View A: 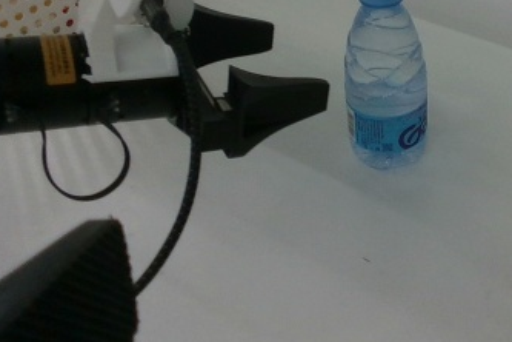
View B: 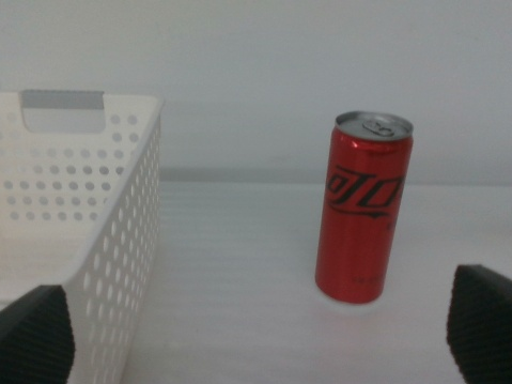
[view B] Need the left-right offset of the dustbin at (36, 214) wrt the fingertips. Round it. 19 centimeters left to line up with the dustbin at (36, 214).
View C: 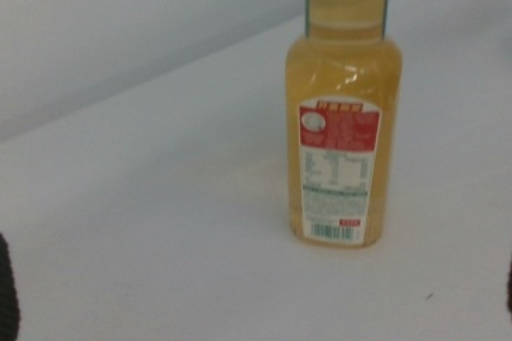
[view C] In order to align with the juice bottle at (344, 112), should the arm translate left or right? Right, no doubt.
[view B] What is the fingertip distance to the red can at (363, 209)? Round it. Around 24 centimeters to the red can at (363, 209).
